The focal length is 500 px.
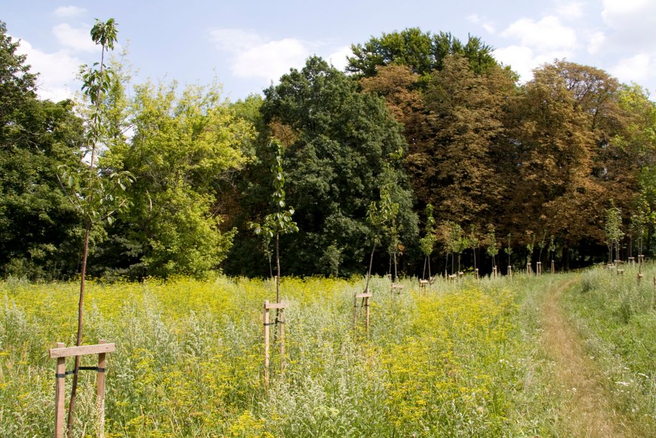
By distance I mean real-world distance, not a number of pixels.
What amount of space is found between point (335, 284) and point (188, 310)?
8059 millimetres

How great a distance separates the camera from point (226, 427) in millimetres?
5332

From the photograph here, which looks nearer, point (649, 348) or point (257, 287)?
point (649, 348)

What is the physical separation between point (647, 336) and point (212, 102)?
24.8m

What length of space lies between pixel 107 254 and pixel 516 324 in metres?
30.9

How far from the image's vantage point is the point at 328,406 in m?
5.43

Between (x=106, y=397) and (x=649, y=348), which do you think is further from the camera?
(x=649, y=348)

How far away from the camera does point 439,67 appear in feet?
120

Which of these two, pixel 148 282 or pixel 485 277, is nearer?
pixel 148 282

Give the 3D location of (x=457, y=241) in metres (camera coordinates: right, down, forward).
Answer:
(7.10, 1.23, 27.53)

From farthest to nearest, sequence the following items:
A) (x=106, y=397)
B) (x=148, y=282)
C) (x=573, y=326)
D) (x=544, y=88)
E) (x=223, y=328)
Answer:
(x=544, y=88) > (x=148, y=282) > (x=573, y=326) > (x=223, y=328) > (x=106, y=397)

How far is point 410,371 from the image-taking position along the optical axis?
19.2ft

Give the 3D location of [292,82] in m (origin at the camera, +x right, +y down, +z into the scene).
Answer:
(-2.05, -7.86, 28.81)

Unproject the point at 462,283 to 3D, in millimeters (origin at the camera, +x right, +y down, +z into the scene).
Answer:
(5637, 2691, 21016)

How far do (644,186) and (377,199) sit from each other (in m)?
14.0

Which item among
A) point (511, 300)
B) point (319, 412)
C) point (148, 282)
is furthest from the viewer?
point (148, 282)

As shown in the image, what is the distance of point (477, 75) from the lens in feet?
112

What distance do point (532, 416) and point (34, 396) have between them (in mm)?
5772

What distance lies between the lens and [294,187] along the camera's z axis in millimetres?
26719

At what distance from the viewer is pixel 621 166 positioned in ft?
107

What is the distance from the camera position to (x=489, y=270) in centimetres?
3891

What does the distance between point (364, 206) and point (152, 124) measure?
1244 centimetres

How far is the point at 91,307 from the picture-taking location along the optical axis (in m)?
9.87
